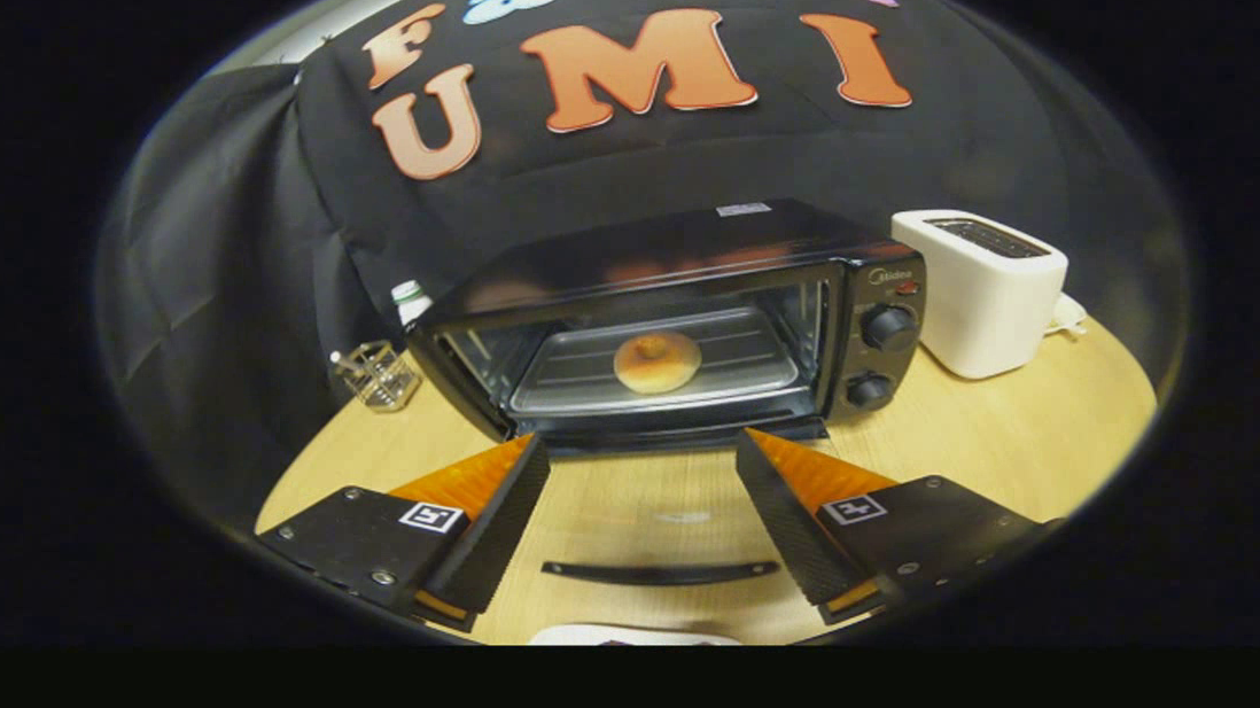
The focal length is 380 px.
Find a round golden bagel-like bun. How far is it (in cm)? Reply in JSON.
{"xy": [656, 362], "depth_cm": 30.0}
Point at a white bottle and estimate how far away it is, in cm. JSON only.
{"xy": [411, 301], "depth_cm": 39.6}
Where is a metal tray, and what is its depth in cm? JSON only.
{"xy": [583, 376], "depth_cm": 33.2}
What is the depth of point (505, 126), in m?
0.552
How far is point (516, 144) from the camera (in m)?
0.570
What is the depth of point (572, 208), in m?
0.626
